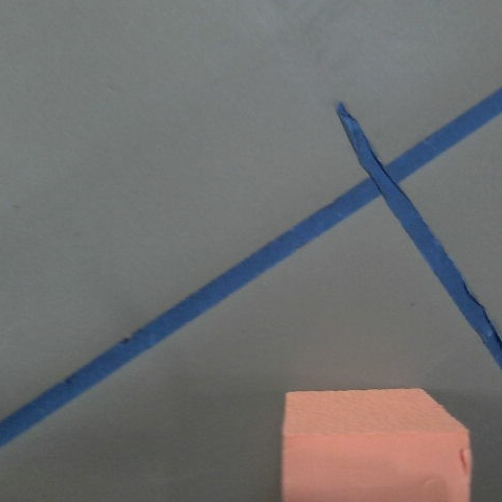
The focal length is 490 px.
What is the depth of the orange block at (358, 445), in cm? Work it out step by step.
True size ~ 5.9 cm
Edge pixels: (283, 445), (469, 445)
Apparent size = 469 - 283 = 186 px
Depth = focal length * true size / apparent size = 490 * 5.9 / 186 = 15.5 cm
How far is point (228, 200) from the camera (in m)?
0.216
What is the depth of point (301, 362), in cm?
21.2
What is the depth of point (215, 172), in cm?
21.7
